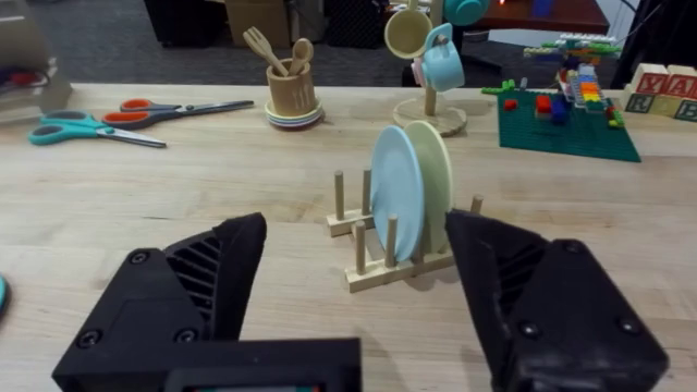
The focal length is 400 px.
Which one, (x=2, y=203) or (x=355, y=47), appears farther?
(x=355, y=47)

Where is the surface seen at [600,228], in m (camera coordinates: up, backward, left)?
(-0.037, -0.392, -0.244)

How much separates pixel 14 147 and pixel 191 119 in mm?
225

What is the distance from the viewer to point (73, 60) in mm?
3050

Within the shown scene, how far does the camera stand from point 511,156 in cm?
48.9

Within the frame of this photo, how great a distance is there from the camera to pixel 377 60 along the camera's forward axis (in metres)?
2.91

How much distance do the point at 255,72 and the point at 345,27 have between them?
2.552ft

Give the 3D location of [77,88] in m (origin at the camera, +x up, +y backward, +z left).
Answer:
(0.166, -0.649, 0.450)

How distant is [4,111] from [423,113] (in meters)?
0.60

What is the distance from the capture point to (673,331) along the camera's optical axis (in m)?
0.31

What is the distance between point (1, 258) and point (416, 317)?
39.1 centimetres

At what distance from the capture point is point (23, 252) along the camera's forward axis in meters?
0.38

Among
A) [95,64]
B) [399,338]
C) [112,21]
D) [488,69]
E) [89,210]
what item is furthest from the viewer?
[112,21]

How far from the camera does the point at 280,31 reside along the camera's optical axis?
2878mm

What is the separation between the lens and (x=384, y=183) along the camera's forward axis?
0.36m

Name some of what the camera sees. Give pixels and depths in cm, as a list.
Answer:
- blue plate [394, 195]: 34.2 cm
- rack [375, 253]: 37.3 cm

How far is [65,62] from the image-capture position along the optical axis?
3015mm

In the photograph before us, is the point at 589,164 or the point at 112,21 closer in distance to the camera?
the point at 589,164
